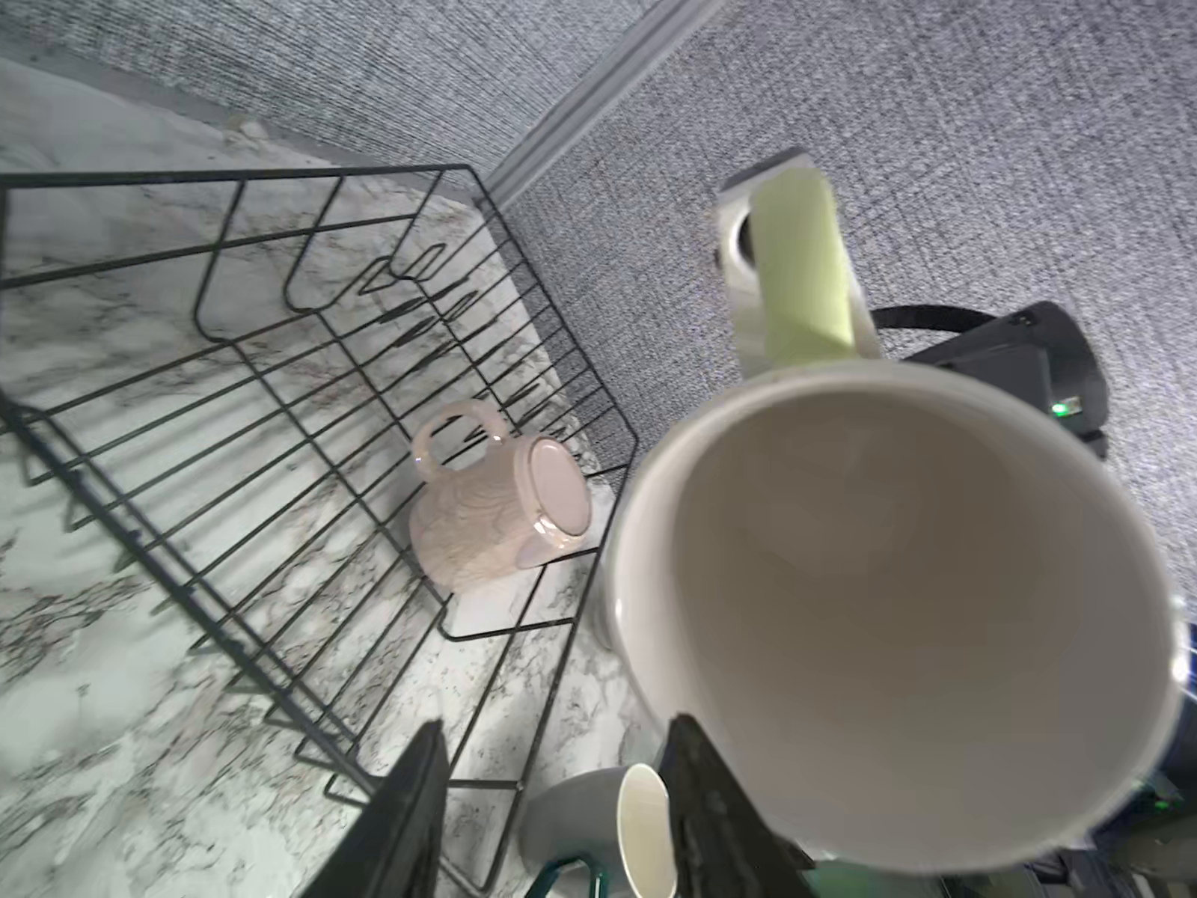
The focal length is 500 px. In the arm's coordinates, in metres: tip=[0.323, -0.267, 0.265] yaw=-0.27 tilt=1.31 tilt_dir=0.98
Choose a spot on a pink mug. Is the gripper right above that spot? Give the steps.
Pink mug: pixel (490, 506)
Where the gripper would land: (550, 751)
Offset right in the picture ≈ 0.110 m, ignoring height (the point only appears left of the landing spot because of the viewpoint)
Offset up in the picture ≈ 0.177 m
Picture right, in the arm's axes = (cos(yaw), sin(yaw)) = (cos(-0.27), sin(-0.27)) = (0.964, -0.267)
Picture up, in the arm's axes = (-sin(yaw), cos(yaw)) = (0.267, 0.964)
Move = offset right * picture right + offset up * picture up = 0.110 * (0.964, -0.267) + 0.177 * (0.267, 0.964) = (0.153, 0.141) m
Goal = tip + move = (0.323, -0.267) + (0.153, 0.141) = (0.476, -0.126) m
Length of the move = sqrt(0.153^2 + 0.141^2) = 0.208 m
Lined up (within 0.02 m)? 0.208 >= 0.02, so no
